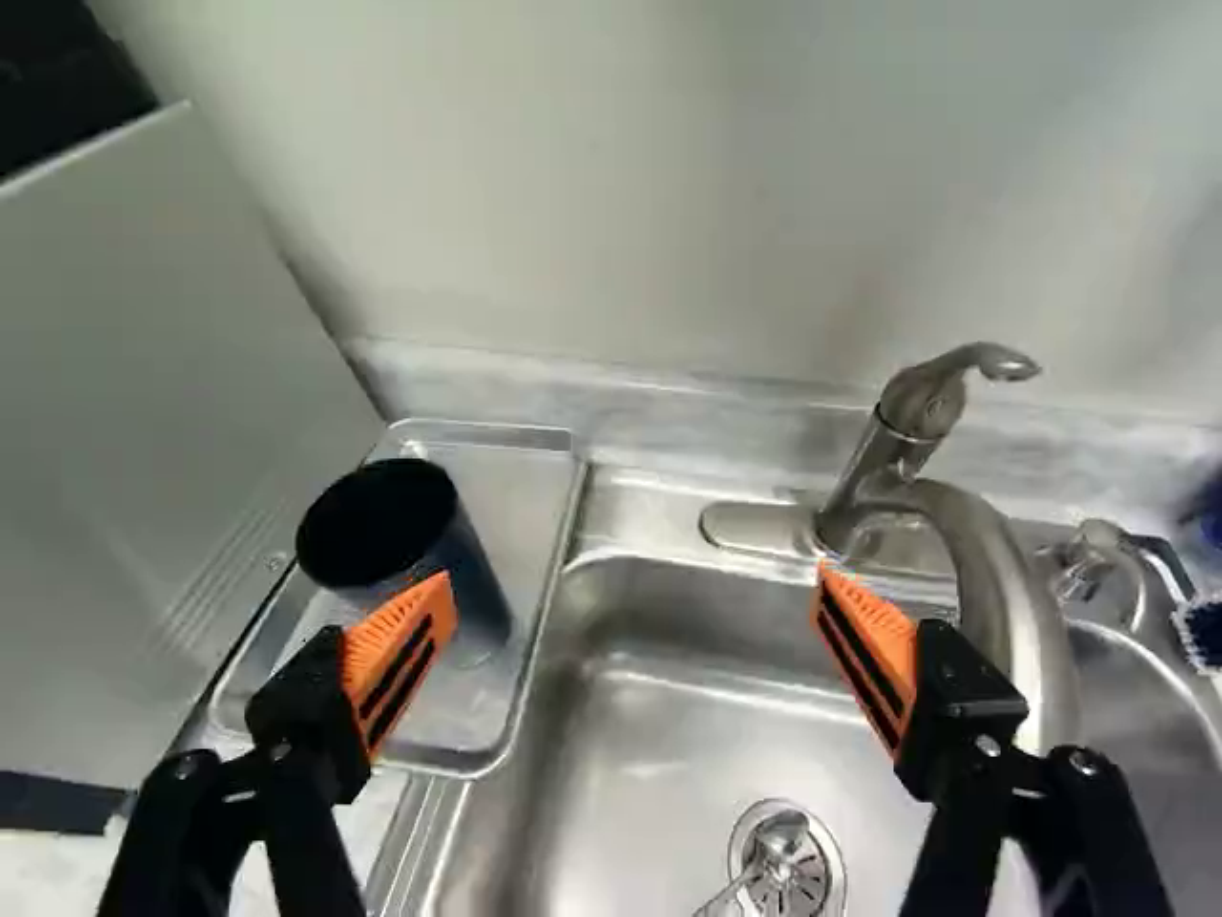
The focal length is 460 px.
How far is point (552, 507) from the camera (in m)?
0.456
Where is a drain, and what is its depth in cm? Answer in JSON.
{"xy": [804, 883], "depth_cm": 44.2}
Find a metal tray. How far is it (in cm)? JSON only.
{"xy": [520, 476], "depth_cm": 49.0}
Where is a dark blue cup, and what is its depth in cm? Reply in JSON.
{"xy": [388, 526], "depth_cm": 30.7}
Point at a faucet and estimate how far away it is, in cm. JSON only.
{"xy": [1012, 619], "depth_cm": 17.7}
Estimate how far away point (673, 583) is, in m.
0.453
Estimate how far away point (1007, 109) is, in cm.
25.8
